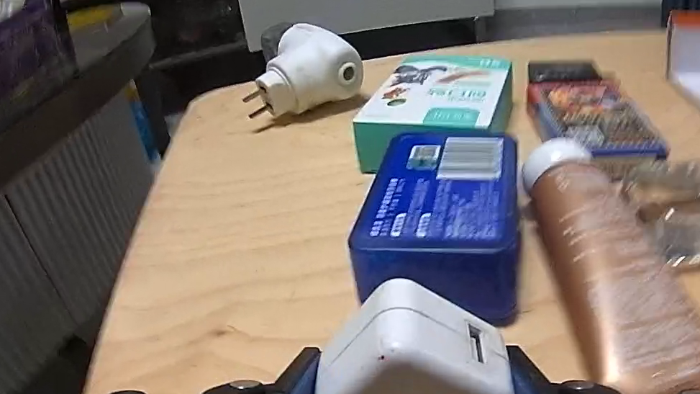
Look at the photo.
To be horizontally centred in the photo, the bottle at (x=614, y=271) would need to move left.
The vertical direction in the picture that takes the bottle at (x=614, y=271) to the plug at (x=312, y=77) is up.
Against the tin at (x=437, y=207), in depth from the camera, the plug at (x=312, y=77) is farther.
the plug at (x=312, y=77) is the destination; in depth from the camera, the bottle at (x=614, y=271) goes farther
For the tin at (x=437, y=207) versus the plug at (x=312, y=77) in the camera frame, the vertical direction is down.
